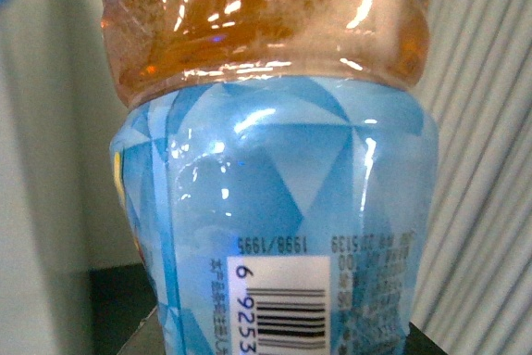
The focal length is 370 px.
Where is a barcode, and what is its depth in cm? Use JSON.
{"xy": [287, 341], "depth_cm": 6.3}
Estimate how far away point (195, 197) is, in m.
0.065
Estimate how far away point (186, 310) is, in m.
0.066
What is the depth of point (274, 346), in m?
0.063
